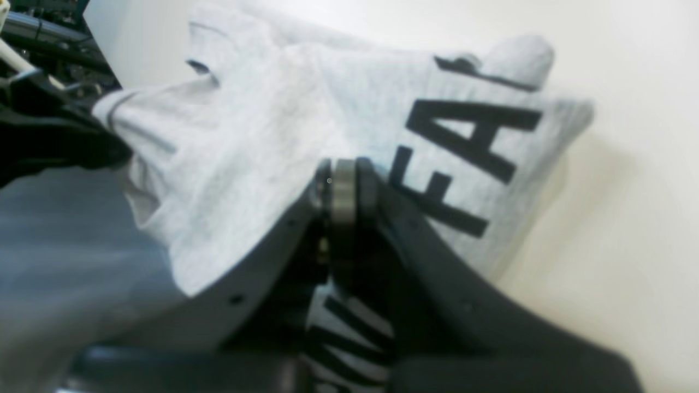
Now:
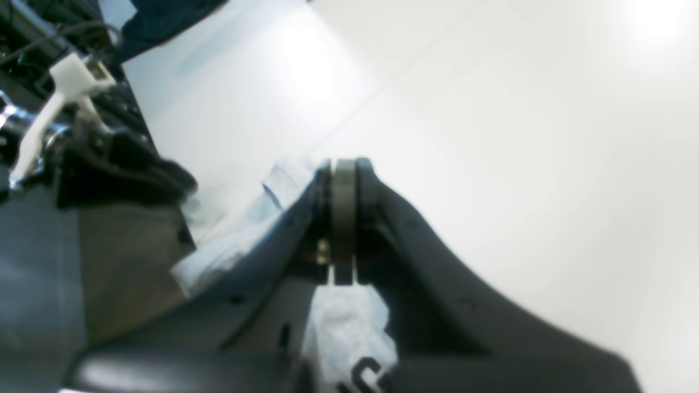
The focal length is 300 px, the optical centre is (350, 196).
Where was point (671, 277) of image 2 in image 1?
out of view
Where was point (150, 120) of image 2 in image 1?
[113, 61]
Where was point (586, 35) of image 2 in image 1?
out of view
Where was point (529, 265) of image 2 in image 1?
[679, 19]
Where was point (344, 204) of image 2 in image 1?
moved
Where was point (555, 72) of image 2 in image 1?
out of view
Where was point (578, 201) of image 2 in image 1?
out of view
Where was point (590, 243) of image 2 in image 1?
out of view
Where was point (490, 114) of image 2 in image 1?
out of view
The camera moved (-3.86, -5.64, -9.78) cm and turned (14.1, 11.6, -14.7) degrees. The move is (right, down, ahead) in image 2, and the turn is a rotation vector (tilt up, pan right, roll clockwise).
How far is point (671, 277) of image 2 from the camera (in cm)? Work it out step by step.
Same point in image 1: out of view, so can't triangulate
Depth by eye ≈ 19.5 cm
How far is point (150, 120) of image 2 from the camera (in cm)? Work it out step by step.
Same point in image 1: (113, 61)
Lens distortion: small
With the camera's turn undone = (113, 61) rotated by (-14.1, -11.6, 14.7) degrees = (70, 60)
Disparity in x = 70 − 150 = -80 px
Pixels from centre = 70 − 350 = -280 px
Depth = (focal length × move right − pixels from centre × move ahead) ÷ disparity = (300 × (-3.86) − (-280) × (-9.78)) ÷ (-80) = (-1158 − 2738.4) ÷ (-80) = -3896.4 ÷ (-80) = 48.7 cm
